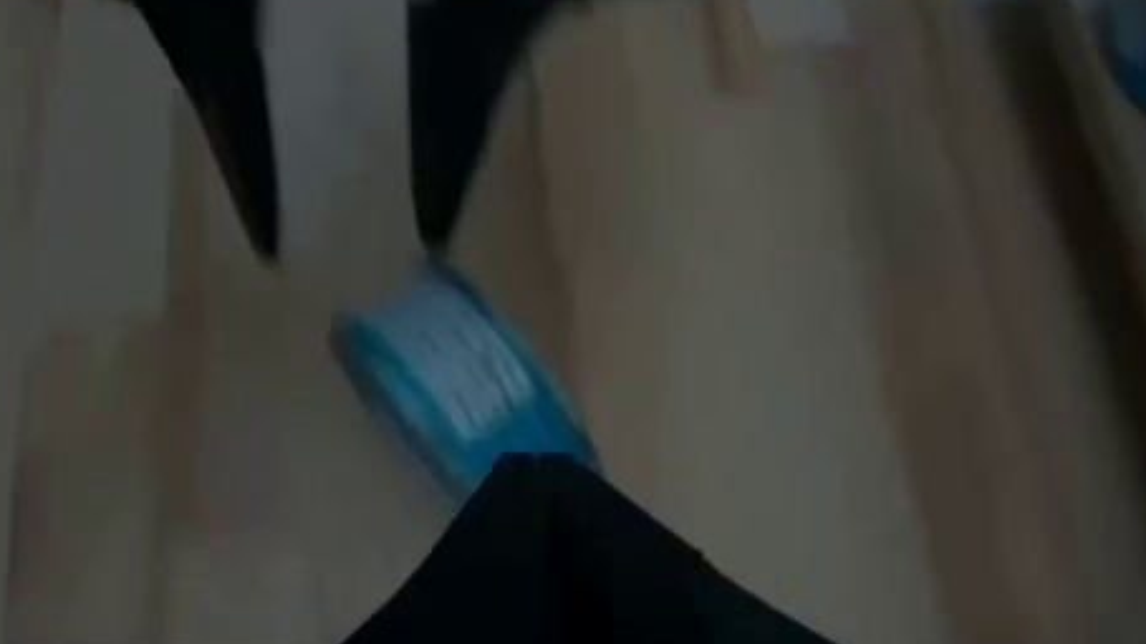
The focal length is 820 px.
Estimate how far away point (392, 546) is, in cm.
25.9
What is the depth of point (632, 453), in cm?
27.3
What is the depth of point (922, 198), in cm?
31.0
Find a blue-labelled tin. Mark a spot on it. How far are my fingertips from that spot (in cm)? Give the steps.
Where the fingertips would meet: at (535, 484), depth ≈ 10.9 cm
Blue-labelled tin: at (448, 377), depth ≈ 19.2 cm
Forward = object depth − fingertip depth = 19.2 − 10.9 = 8.3 cm
Right of the fingertips ≈ -1.2 cm
Down from the fingertips ≈ -1.1 cm
Total distance = √(forward² + right² + down²) = √(8.3² + (-1.2)² + (-1.1)²) = 8.5 cm
